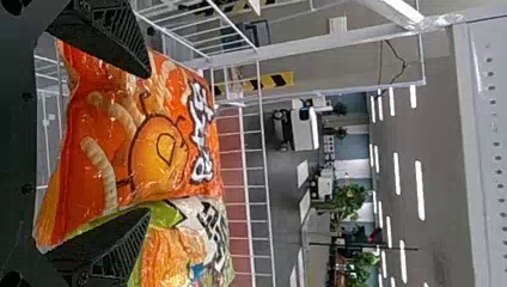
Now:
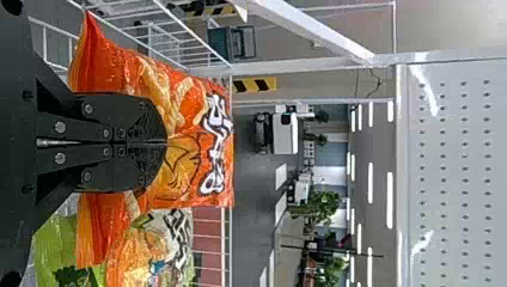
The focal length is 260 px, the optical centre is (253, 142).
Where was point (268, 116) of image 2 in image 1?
[286, 113]
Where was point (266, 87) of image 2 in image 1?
[283, 82]
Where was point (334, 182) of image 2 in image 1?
[357, 175]
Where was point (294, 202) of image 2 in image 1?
[318, 198]
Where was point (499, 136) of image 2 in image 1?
out of view
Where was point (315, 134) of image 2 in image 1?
[334, 128]
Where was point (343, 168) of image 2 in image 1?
[366, 160]
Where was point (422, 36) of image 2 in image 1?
[448, 11]
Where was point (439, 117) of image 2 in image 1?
out of view
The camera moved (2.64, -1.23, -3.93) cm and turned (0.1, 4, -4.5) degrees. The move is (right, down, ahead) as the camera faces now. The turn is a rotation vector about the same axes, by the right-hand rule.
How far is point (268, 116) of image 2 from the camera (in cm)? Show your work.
Same point in image 1: (286, 113)
Lens distortion: small
Without the rotation = (286, 113) rotated by (-0.1, -4, 4.5) degrees = (270, 116)
Parallax in x = 270 - 268 = 2 px, too small to triangulate
Estimated depth: about 475.9 cm
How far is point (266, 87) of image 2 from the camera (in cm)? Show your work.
Same point in image 1: (283, 82)
Lens distortion: small
Without the rotation = (283, 82) rotated by (-0.1, -4, 4.5) degrees = (269, 85)
Parallax in x = 269 - 266 = 3 px, too small to triangulate
Estimated depth: about 209.4 cm
